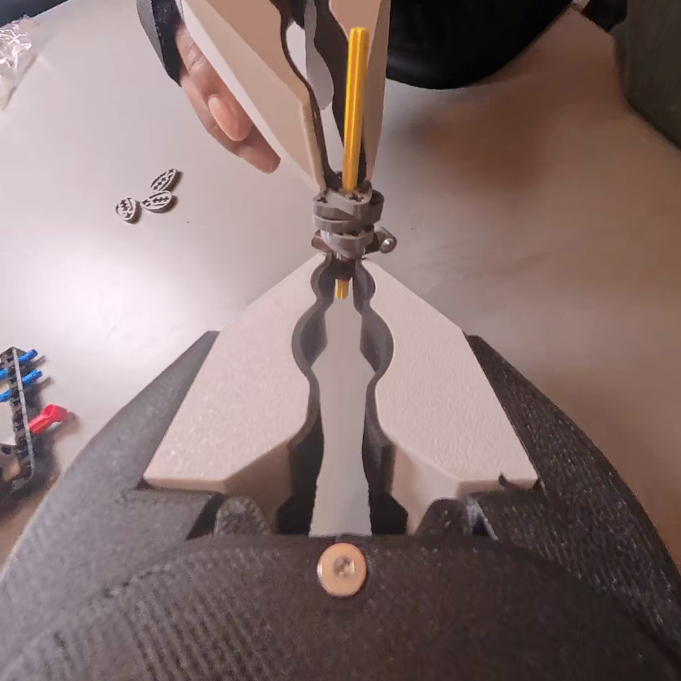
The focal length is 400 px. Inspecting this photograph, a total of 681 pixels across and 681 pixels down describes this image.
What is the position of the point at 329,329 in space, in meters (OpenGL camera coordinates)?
(-0.005, 0.008, -0.196)

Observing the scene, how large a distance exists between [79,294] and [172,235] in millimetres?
68

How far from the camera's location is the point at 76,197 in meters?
0.291

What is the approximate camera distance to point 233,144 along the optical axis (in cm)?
15.8

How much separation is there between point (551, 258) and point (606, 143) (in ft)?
0.252

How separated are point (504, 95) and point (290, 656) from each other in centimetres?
27.4

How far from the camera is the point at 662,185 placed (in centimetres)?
17.8

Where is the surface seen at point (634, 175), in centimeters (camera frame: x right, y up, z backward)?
(14.3, 8.2, -18.3)

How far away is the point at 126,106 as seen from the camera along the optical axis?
325 mm

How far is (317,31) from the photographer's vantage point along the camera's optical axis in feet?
0.381

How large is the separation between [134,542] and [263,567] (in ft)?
0.066

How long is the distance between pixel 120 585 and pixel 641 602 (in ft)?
0.214

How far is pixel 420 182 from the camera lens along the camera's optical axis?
0.215 metres

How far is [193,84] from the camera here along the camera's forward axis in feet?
0.457

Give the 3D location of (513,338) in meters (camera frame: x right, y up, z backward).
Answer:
(0.074, 0.003, -0.171)

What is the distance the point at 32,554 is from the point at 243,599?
32 mm

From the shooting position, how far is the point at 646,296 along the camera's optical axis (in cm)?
16.3

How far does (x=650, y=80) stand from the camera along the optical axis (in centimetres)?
17.9
